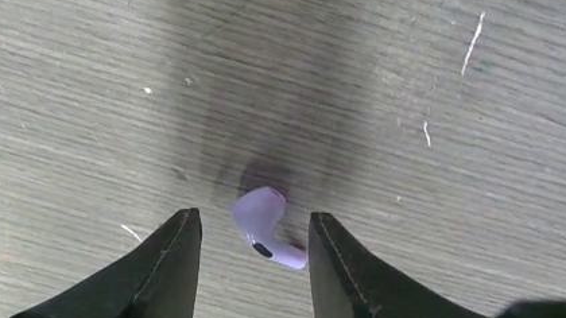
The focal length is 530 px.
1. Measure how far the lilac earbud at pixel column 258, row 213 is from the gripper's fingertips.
0.01 meters
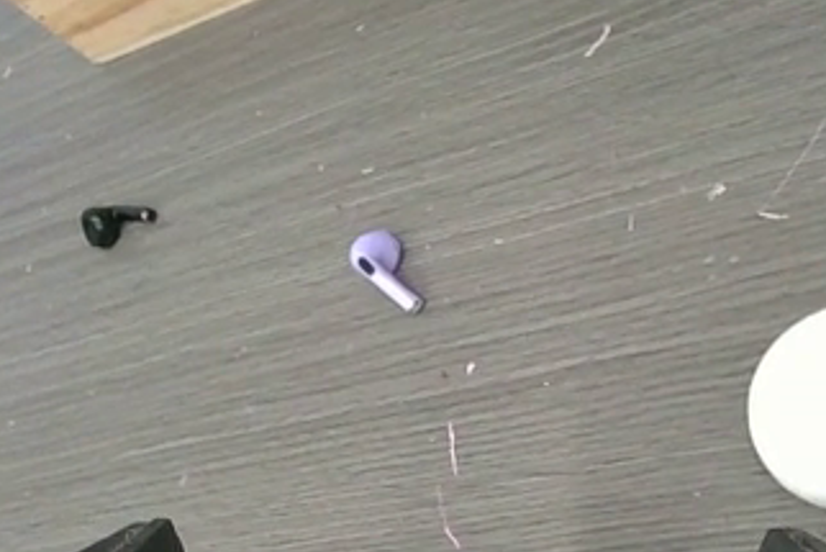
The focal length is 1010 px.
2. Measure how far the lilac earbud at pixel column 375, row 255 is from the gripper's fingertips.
0.19 meters
